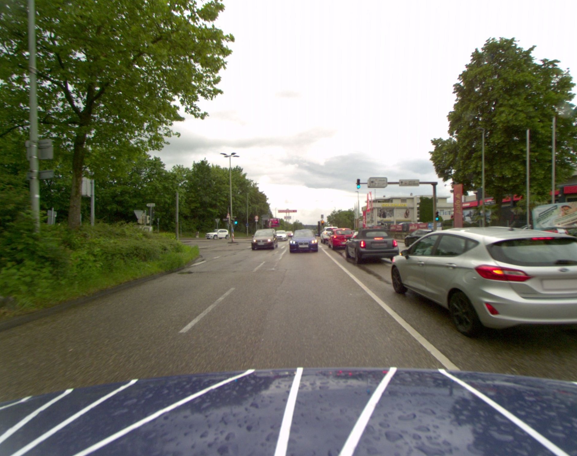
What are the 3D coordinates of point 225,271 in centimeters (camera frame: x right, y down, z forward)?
(-253, 178, 1143)

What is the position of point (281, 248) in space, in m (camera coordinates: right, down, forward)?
(-0.52, 1.70, 22.67)

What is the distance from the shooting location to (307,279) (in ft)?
29.3

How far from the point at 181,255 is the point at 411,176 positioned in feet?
65.3

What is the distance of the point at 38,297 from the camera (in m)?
5.79

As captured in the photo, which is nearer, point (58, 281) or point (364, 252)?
point (58, 281)

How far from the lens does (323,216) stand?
44163mm

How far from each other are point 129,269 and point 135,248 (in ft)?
3.67

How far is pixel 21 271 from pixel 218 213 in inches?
2076

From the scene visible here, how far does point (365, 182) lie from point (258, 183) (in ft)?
185

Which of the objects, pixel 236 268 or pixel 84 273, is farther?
pixel 236 268

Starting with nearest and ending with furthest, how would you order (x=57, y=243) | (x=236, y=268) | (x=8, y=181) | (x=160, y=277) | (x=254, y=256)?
(x=57, y=243) < (x=8, y=181) < (x=160, y=277) < (x=236, y=268) < (x=254, y=256)

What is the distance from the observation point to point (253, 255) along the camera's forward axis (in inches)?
712

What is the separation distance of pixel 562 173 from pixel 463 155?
8.65 meters

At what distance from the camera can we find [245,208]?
212ft

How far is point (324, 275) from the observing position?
30.6 ft

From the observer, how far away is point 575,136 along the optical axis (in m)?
20.8

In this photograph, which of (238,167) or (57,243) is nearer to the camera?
(57,243)

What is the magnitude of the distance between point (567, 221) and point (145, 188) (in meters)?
47.3

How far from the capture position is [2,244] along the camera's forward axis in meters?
5.94

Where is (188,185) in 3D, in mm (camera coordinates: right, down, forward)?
(-18789, -7896, 53138)

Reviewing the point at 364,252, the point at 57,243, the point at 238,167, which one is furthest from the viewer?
the point at 238,167

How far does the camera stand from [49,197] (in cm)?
3713
